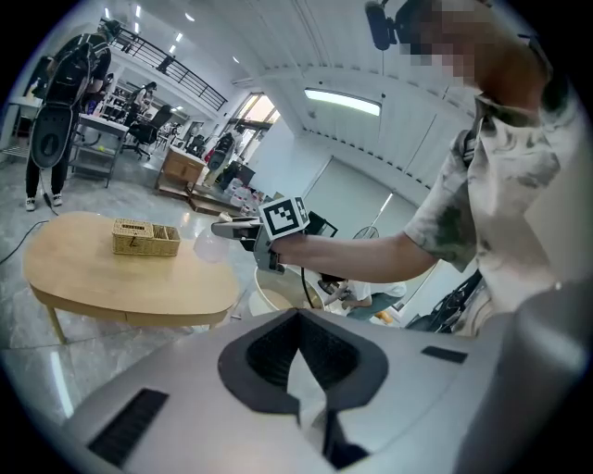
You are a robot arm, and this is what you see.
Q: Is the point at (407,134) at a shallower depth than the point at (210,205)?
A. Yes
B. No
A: A
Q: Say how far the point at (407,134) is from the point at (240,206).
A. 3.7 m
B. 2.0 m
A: A
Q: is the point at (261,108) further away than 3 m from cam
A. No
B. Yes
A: B
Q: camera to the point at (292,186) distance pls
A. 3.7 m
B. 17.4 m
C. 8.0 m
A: A
